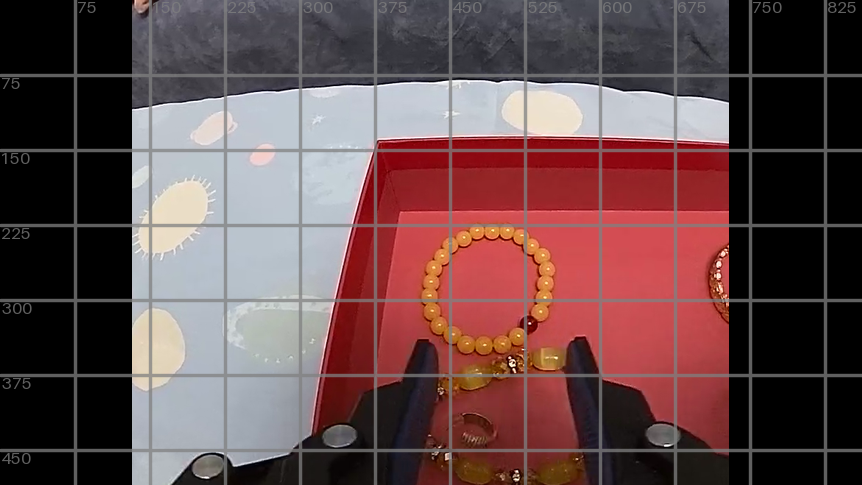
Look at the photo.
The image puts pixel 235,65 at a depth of 71 cm.
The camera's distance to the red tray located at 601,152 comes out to 19 cm.
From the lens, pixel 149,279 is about 24 cm away.
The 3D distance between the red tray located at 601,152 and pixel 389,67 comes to 57 cm.
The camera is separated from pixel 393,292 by 21 cm.
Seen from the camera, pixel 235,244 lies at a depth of 24 cm.
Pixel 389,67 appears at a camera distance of 69 cm.
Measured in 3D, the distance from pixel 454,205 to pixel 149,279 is 19 cm.
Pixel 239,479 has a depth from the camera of 7 cm.
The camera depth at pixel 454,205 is 22 cm.
